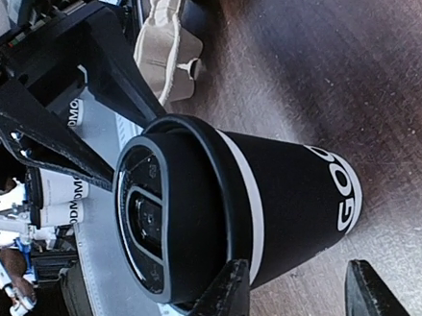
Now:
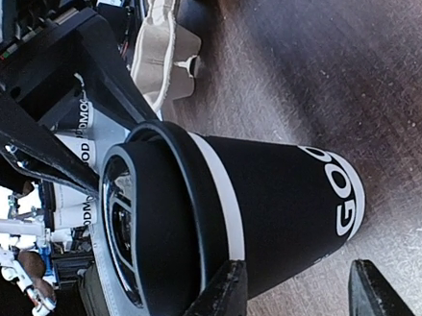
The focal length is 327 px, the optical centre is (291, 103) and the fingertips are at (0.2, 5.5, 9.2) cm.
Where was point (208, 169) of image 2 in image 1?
[235, 161]
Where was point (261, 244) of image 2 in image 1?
[274, 236]
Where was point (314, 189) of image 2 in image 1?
[320, 186]
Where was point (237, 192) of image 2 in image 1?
[259, 185]
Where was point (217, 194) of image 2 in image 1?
[244, 185]
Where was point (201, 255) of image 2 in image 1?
[228, 242]
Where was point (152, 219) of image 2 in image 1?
[183, 207]
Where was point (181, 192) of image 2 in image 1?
[209, 182]
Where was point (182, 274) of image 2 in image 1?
[206, 262]
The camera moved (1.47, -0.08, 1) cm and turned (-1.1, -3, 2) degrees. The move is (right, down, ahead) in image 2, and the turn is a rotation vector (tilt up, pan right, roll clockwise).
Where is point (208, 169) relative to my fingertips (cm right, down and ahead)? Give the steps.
Same point in image 1: (235, 161)
Lens distortion: small
Corrected for the turn = (235, 161) rotated by (1.1, 3, -2) degrees = (255, 156)
Parallax in x = 255 − 208 = 47 px
Pixels from centre = 255 − 291 = -36 px
Depth = (focal length × move right − pixels from centre × move ahead) ÷ parallax = (327 × 1.47 − (-36) × 1) ÷ 47 = (480.69 − (-36)) ÷ 47 = 516.69 ÷ 47 = 11.0 cm
Right of the camera = (x − centre x) × depth ÷ focal length = (208 − 291) × 11.0 ÷ 327 = -2.8 cm
Down from the camera = (y − centre y) × depth ÷ focal length = (169 − 103) × 11.0 ÷ 327 = 2.2 cm
From the fingertips = (right, down, depth) − fingertips = (-2.8, 2.2, 11.0) − (0.2, 5.5, 9.2) = (-3.0, -3.3, 1.8) cm
Would the fingertips close on that exact spot? no
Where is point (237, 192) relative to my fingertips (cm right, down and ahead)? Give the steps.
Same point in image 1: (259, 185)
Lens distortion: small
Corrected for the turn = (259, 185) rotated by (1.1, 3, -2) degrees = (279, 179)
Parallax in x = 279 − 237 = 42 px
Pixels from centre = 279 − 291 = -12 px
Depth = (focal length × move right − pixels from centre × move ahead) ÷ parallax = (327 × 1.47 − (-12) × 1) ÷ 42 = (480.69 − (-12)) ÷ 42 = 492.69 ÷ 42 = 11.7 cm
Right of the camera = (x − centre x) × depth ÷ focal length = (237 − 291) × 11.7 ÷ 327 = -1.9 cm
Down from the camera = (y − centre y) × depth ÷ focal length = (192 − 103) × 11.7 ÷ 327 = 3.2 cm
From the fingertips = (right, down, depth) − fingertips = (-1.9, 3.2, 11.7) − (0.2, 5.5, 9.2) = (-2.1, -2.3, 2.5) cm
Would the fingertips close on that exact spot? no
